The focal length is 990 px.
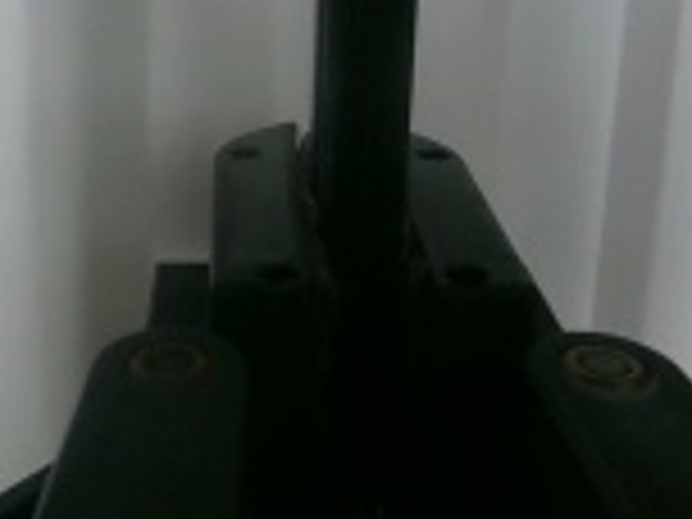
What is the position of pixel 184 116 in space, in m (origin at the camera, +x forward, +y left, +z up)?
(0.180, 0.030, 0.027)

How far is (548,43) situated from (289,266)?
13.3 centimetres

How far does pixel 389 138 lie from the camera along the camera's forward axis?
0.270 feet

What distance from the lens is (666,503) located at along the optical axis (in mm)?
64

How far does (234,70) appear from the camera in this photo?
0.180 metres

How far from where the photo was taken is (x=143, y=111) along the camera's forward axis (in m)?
0.177

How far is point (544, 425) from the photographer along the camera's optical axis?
0.244 ft

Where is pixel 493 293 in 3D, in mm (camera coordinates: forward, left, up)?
(81, -11, -2)

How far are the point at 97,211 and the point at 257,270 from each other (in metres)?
0.107

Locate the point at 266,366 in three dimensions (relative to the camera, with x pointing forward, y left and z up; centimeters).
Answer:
(8.0, 0.7, -0.8)

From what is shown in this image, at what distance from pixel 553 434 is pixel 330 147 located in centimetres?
2.8

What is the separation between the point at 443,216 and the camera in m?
0.093

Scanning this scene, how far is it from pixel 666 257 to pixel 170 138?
10.9 centimetres

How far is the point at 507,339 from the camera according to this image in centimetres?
8.2

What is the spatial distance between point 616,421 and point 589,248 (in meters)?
0.146

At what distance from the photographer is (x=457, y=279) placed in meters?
0.084

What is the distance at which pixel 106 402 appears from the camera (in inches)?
2.73
